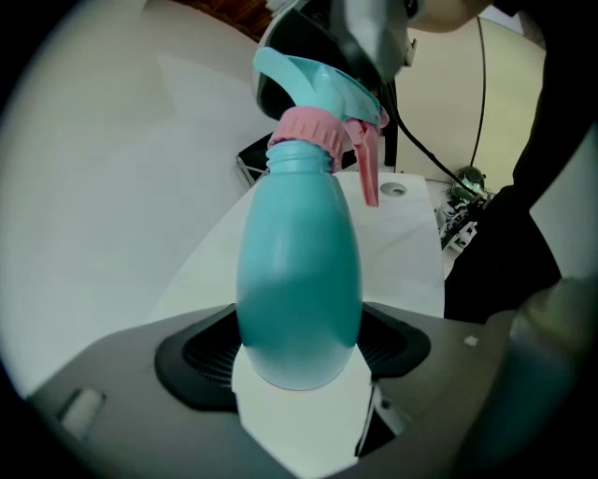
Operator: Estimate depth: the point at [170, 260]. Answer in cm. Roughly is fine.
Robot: about 82 cm
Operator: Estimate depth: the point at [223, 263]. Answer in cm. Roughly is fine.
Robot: about 32 cm
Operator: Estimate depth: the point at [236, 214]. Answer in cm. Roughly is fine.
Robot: about 46 cm
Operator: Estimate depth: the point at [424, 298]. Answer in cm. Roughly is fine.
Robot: about 15 cm
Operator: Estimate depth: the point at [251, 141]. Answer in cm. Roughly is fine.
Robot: about 124 cm
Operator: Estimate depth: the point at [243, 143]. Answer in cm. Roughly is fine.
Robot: about 117 cm
